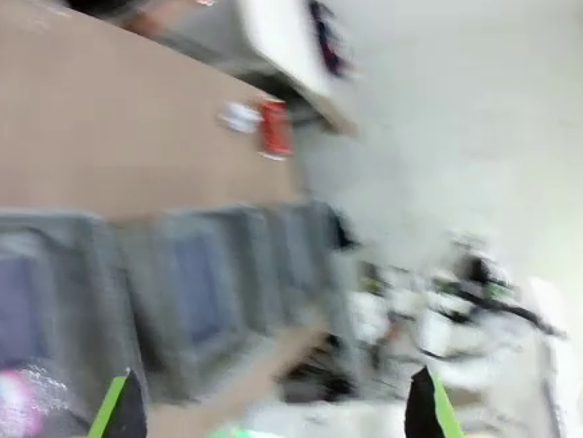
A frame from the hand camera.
I wonder if point (51,49) is further away from the camera than point (274,24). (yes/no)
No
Depth comparison between point (230,266) and point (521,126): which is farther?
Point (521,126)
What's the distance from my viewpoint to point (292,101)?
3.45 m
how far between point (294,59) and point (274,24)
0.15 m
Range to point (294,59)?
1.50 m
If I'm looking through this camera, how far away is point (167,172)?
0.69 m
For the log: distance between point (51,49) and point (521,126)?
3.44 m
